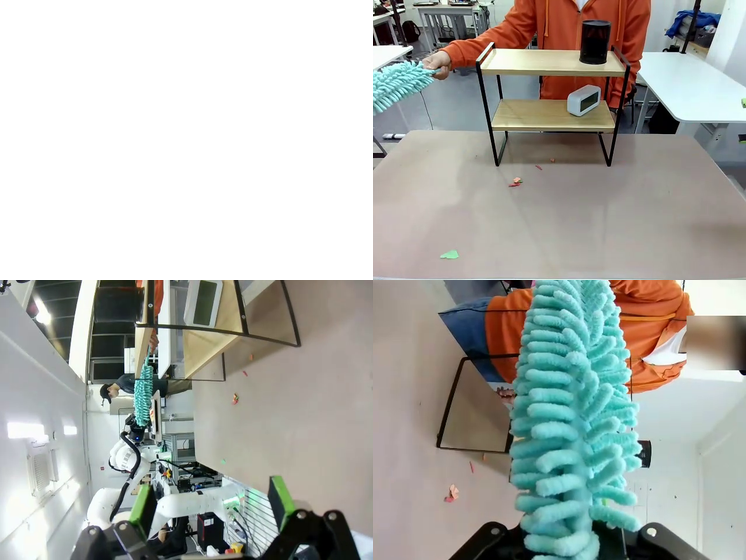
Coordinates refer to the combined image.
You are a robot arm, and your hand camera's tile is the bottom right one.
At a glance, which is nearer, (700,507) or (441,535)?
(441,535)

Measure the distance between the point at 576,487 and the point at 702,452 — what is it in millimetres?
4009

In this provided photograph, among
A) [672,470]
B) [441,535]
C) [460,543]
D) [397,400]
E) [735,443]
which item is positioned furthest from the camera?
[672,470]

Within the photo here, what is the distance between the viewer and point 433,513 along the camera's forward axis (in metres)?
0.421

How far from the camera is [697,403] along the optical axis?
2.839m

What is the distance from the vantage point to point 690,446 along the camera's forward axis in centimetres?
358.7

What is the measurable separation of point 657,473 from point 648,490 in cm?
29.6

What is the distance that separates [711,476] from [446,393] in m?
3.561

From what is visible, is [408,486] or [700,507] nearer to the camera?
[408,486]

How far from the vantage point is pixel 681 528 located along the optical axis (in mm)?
3021

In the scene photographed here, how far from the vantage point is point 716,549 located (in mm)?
2365

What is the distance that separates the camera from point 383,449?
1.025 ft

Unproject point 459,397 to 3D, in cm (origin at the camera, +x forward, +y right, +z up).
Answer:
(52.5, -21.8, 5.1)

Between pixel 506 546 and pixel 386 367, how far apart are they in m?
0.352

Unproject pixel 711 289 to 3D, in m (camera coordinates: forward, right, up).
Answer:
(1.730, 1.307, 1.175)

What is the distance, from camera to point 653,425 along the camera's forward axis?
11.301ft

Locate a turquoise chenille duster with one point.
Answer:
[572,414]

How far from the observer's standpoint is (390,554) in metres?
0.293
